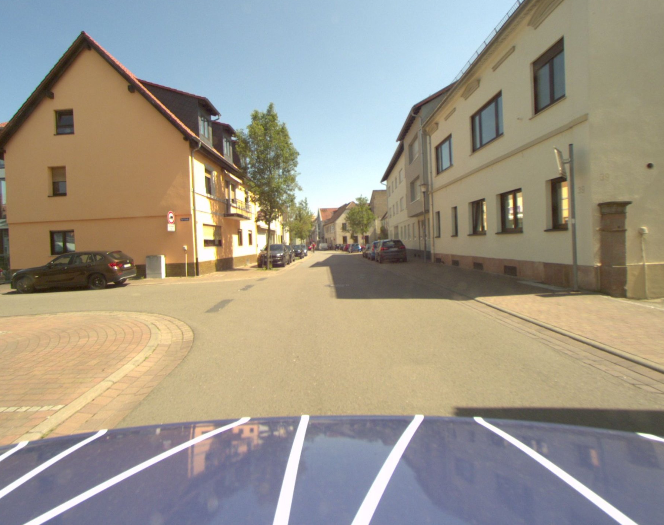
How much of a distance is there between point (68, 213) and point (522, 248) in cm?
1945

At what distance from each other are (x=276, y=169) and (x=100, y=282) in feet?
35.3

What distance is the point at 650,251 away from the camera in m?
8.54

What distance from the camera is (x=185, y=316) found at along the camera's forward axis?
7487mm

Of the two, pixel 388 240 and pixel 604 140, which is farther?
pixel 388 240

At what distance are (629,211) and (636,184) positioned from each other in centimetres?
65

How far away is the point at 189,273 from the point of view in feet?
50.9

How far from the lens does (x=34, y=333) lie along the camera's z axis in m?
6.31

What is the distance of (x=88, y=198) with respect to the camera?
15.2 m

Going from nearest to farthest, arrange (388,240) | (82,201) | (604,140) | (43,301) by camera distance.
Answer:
(604,140) < (43,301) < (82,201) < (388,240)

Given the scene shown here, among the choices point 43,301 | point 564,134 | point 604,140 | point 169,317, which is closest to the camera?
point 169,317

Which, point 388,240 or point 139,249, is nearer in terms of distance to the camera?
point 139,249

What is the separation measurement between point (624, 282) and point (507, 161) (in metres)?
5.57

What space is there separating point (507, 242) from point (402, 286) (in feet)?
19.3

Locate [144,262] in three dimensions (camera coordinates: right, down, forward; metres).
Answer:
(-9.10, -0.02, 15.53)

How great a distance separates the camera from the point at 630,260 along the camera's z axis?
8500 mm

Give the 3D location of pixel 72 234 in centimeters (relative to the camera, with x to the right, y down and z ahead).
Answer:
(-1290, -137, 1555)

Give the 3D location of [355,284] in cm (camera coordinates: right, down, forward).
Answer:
(56, 57, 919)

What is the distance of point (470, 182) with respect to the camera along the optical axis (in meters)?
15.1

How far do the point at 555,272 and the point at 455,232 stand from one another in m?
7.56

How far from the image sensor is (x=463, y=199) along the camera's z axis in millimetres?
16022

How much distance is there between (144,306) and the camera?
8.89 metres

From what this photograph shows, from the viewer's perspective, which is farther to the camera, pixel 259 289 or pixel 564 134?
pixel 259 289
